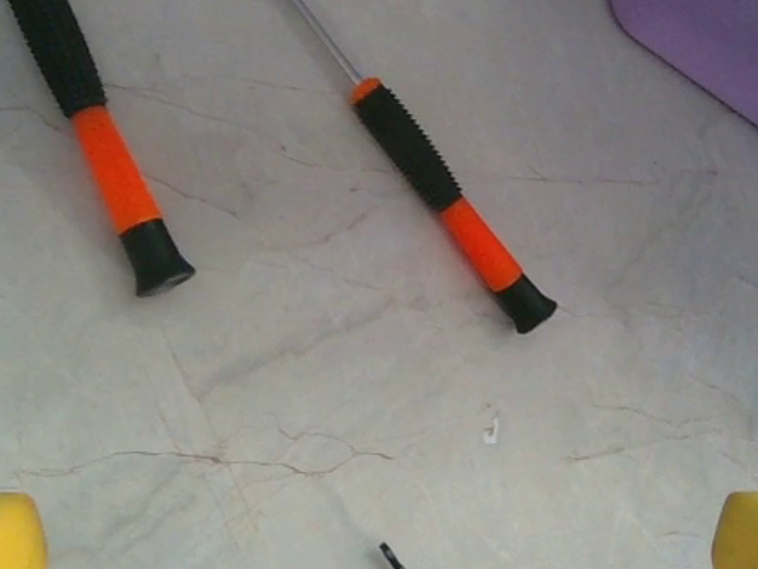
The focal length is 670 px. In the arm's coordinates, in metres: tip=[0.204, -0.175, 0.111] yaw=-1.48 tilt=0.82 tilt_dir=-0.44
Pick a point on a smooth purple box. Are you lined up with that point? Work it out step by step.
Smooth purple box: pixel (741, 21)
Where the gripper would land if lowered vertically: (206, 486)
Error right in the image ≈ 0.178 m
Error up in the image ≈ 0.161 m
Image right, in the arm's axes = (cos(yaw), sin(yaw)) = (cos(-1.48), sin(-1.48)) = (0.091, -0.996)
Image up, in the arm's axes = (-sin(yaw), cos(yaw)) = (0.996, 0.091)
Move = error right × image right + error up × image up = 0.178 × (0.091, -0.996) + 0.161 × (0.996, 0.091) = (0.177, -0.163) m
Target = tip + move = (0.204, -0.175) + (0.177, -0.163) = (0.381, -0.338) m
Distance to move = √(0.177² + (-0.163)²) = 0.241 m
Lined up (within 0.02 m)? 0.241 ≥ 0.02, so no
